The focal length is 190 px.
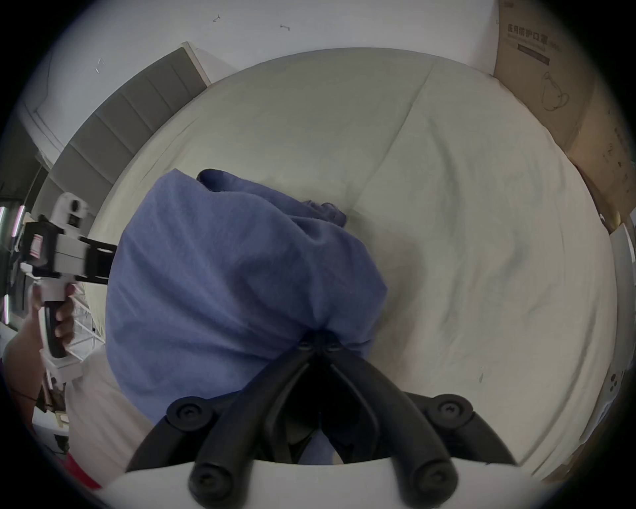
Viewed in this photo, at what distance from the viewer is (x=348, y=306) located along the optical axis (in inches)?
3.92

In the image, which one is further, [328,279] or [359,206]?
[359,206]

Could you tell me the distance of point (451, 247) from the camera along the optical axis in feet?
0.340

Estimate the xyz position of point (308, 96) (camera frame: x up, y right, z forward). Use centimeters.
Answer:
(24.2, -1.3, 22.2)

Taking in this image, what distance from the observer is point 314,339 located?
93 mm

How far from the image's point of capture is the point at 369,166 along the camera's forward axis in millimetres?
140

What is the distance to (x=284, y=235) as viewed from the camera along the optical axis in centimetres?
9.9

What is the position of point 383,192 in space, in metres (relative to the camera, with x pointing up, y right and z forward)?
(0.046, 0.048, 0.128)

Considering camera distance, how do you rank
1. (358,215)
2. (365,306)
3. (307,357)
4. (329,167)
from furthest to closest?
(329,167) → (358,215) → (365,306) → (307,357)

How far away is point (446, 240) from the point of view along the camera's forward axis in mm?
106

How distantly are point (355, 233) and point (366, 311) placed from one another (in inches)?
1.94

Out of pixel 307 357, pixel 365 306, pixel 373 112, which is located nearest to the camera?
pixel 307 357

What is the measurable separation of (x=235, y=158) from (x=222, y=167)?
0.018 meters

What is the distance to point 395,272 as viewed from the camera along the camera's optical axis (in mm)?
106

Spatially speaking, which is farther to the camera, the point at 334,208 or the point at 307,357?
the point at 334,208

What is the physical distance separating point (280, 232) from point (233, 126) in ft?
0.840

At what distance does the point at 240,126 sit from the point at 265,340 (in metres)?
0.285

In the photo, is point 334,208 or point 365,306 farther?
point 334,208

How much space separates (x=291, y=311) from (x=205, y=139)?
31.4cm

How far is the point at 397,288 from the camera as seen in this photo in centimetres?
10.3

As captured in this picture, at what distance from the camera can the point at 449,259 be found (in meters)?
0.101

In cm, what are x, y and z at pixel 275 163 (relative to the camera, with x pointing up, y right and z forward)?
(8.7, -4.0, 16.4)

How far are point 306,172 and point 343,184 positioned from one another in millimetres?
36
